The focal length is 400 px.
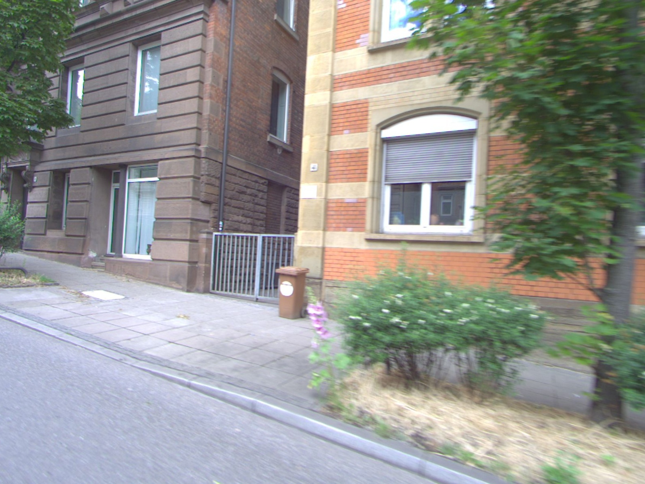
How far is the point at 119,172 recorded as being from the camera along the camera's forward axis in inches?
464

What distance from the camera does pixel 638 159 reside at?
10.8 feet

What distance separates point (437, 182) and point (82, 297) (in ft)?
23.2

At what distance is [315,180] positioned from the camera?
794 centimetres

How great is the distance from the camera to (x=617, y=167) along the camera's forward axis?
317 centimetres

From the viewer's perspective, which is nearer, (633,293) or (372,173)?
(633,293)

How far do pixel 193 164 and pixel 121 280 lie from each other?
11.0 ft

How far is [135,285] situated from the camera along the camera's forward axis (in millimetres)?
9525

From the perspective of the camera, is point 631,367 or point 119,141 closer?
point 631,367

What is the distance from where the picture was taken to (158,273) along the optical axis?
32.0 ft

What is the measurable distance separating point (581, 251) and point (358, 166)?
4.78 metres

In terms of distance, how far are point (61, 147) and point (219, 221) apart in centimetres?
639

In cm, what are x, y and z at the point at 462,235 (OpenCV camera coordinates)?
(243, -11, 687)

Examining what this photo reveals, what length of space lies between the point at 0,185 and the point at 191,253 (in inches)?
352

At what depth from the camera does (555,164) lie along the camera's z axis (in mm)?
3407

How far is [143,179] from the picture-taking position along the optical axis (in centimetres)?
1072

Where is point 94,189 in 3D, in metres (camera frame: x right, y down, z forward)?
(-6.56, -1.44, 11.54)

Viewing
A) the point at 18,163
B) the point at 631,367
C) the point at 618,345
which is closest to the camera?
the point at 631,367

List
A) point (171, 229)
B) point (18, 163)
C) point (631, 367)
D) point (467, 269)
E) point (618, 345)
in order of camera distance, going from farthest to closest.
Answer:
point (18, 163), point (171, 229), point (467, 269), point (618, 345), point (631, 367)

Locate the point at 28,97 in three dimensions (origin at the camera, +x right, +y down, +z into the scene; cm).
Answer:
(-639, -301, 875)

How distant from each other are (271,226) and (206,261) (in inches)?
124

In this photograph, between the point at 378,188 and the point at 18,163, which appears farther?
the point at 18,163

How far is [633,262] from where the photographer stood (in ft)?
10.7
